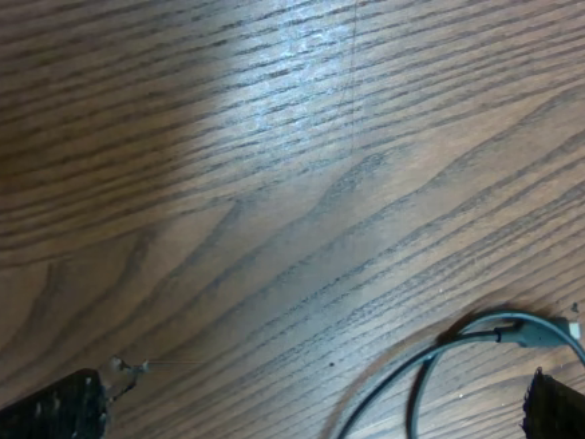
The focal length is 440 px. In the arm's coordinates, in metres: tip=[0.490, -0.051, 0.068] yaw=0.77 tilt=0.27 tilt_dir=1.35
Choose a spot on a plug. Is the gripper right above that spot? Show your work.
Plug: pixel (524, 333)
Where the gripper would land: (274, 273)
Offset right in the picture: about 0.113 m
Offset up in the picture: about -0.039 m
Picture right, in the arm's axes = (cos(yaw), sin(yaw)) = (cos(0.77), sin(0.77)) = (0.718, 0.696)
Picture up, in the arm's axes = (-sin(yaw), cos(yaw)) = (-0.696, 0.718)
Move = offset right * picture right + offset up * picture up = 0.113 * (0.718, 0.696) + (-0.039) * (-0.696, 0.718) = (0.108, 0.051) m
Goal = tip + move = (0.490, -0.051) + (0.108, 0.051) = (0.598, 0.000) m
Length of the move = sqrt(0.108^2 + 0.051^2) = 0.119 m
Lined up (within 0.02 m)? 0.119 >= 0.02, so no
